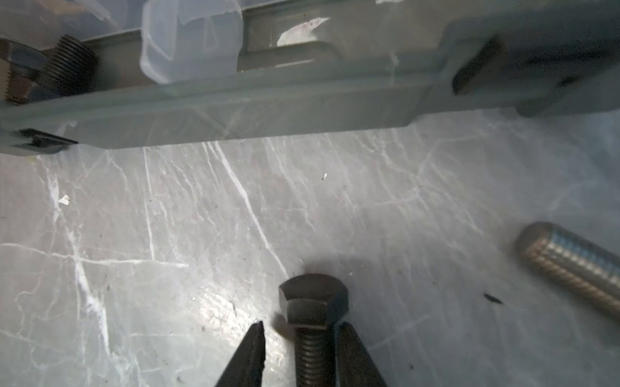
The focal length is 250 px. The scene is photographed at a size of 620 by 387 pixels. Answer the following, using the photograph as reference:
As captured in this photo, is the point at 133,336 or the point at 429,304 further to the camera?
the point at 133,336

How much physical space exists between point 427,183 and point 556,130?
0.048m

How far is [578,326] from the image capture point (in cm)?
8.9

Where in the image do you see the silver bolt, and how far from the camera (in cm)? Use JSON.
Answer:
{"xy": [581, 275], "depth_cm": 7.9}

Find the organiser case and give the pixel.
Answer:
[223,107]

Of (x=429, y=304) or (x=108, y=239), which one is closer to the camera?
(x=429, y=304)

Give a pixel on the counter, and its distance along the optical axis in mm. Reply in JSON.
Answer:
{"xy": [147, 248], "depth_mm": 126}

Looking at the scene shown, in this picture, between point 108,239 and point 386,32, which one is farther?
point 108,239

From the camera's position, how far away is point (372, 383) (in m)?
0.065

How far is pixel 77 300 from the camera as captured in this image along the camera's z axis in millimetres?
131

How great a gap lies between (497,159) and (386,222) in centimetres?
4.8

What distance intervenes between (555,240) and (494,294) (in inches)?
1.05

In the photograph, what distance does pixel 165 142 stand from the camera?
12.5 centimetres

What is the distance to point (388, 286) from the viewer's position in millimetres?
102

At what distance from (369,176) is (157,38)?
8.6 centimetres

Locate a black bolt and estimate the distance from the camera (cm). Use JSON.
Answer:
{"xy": [312, 305], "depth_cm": 8.3}

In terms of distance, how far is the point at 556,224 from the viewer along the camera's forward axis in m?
0.093

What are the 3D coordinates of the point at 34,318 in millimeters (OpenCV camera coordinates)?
(-160, 68, 136)

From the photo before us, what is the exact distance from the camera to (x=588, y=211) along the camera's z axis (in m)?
0.092

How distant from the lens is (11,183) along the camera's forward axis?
0.491ft

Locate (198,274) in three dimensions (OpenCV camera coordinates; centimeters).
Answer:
(-5.5, 3.7, 11.8)
